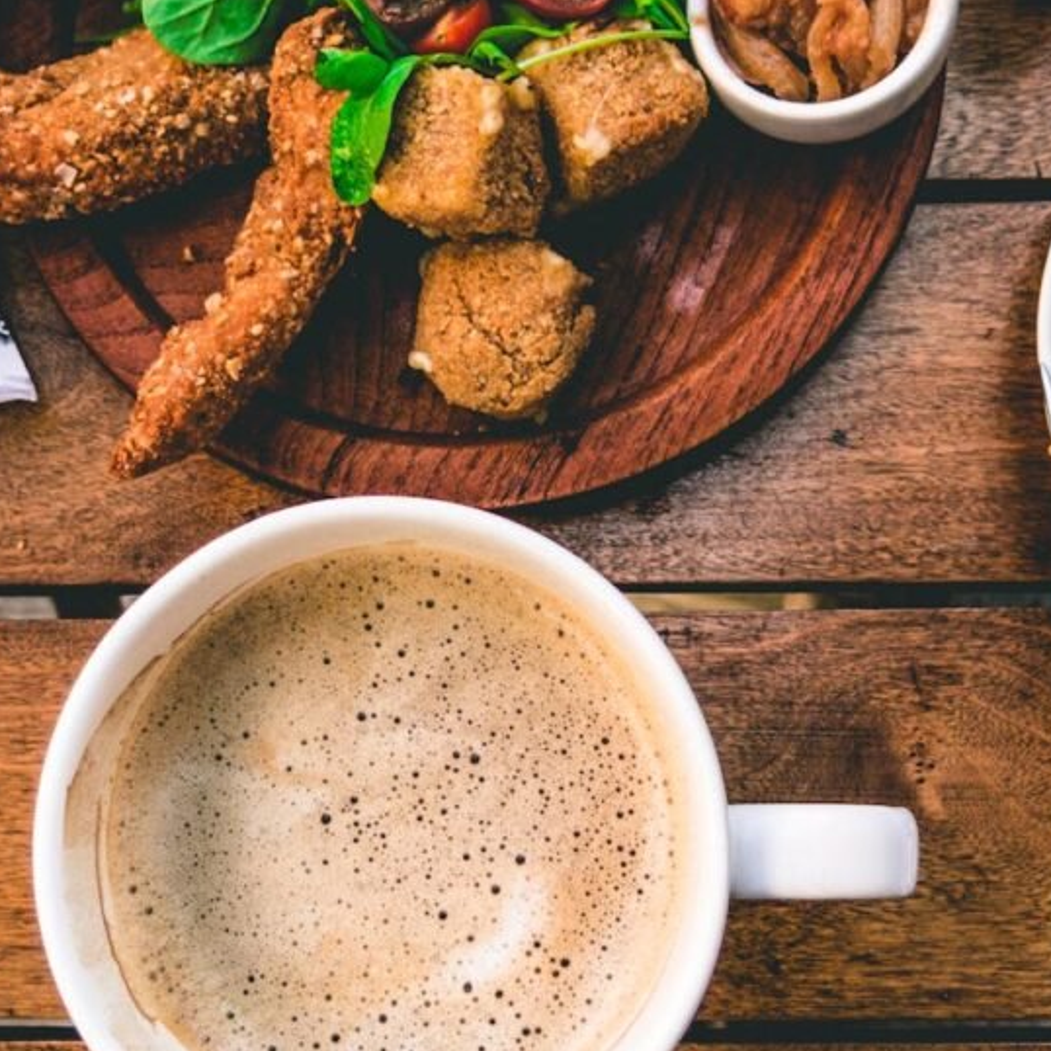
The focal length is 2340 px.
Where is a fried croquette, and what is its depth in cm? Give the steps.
Location: (254, 268)
Endpoints: (151, 469), (350, 32)
Apparent size = sqrt((350 - 151)^2 + (469 - 32)^2) = 480 px
True size ≈ 10.2 cm
Depth = focal length * true size / apparent size = 2340 * 10.2 / 480 = 49.7 cm
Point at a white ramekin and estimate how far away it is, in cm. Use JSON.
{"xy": [860, 102], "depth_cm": 48.4}
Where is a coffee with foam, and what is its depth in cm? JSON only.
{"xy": [389, 840], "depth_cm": 46.2}
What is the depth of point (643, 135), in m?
0.489
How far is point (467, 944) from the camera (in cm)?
46.0
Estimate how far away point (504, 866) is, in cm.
46.1
